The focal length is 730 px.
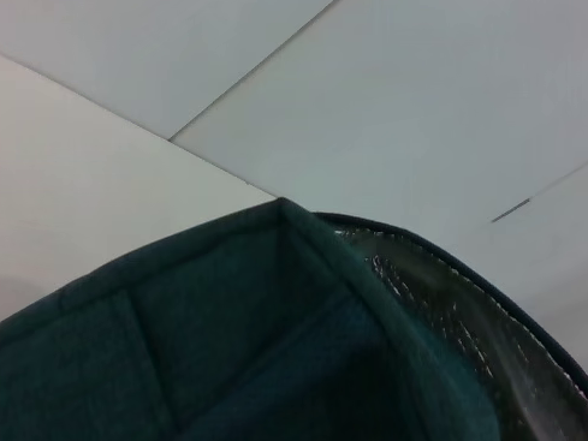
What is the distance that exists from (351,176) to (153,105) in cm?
19.9

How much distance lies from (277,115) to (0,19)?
20.4cm

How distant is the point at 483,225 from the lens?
75.6cm

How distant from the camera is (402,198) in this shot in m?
0.681

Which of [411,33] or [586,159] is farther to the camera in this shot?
[586,159]

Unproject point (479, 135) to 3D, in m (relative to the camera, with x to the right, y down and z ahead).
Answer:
(0.157, -0.073, 0.625)

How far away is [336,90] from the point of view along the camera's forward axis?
538 mm

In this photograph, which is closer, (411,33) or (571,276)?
(411,33)

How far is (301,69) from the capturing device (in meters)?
0.511

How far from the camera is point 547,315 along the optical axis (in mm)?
1003

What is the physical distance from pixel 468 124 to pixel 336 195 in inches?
5.05

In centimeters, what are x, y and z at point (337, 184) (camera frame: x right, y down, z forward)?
(3.8, -3.2, 63.8)

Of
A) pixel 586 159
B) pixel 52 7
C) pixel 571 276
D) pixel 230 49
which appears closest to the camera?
pixel 52 7

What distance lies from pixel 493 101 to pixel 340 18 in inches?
6.85

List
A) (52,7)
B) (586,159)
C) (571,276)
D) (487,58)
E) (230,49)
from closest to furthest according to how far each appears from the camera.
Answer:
1. (52,7)
2. (230,49)
3. (487,58)
4. (586,159)
5. (571,276)

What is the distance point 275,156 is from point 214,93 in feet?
0.310

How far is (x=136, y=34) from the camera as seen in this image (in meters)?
0.452

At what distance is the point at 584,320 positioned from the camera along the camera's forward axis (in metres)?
1.054

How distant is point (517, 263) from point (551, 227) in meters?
0.072

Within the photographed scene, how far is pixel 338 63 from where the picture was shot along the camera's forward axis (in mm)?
516

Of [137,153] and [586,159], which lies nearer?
[137,153]

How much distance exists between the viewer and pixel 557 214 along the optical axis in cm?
77.6

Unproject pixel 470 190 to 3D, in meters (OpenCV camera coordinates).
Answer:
(0.166, -0.029, 0.695)
